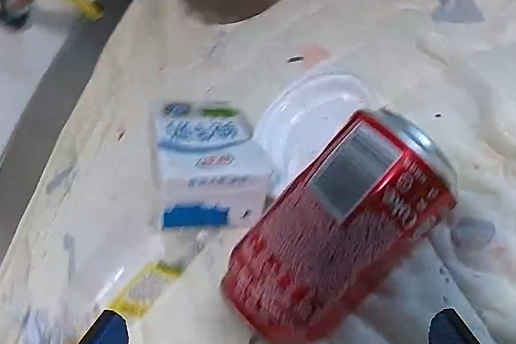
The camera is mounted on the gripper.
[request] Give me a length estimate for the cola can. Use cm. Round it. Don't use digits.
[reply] eleven centimetres
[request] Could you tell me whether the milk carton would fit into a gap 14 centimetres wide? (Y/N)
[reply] Y
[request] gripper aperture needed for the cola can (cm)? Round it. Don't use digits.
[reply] six centimetres
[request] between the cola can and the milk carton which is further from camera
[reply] the milk carton
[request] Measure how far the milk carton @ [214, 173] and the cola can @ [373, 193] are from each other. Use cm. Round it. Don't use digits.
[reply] ten centimetres
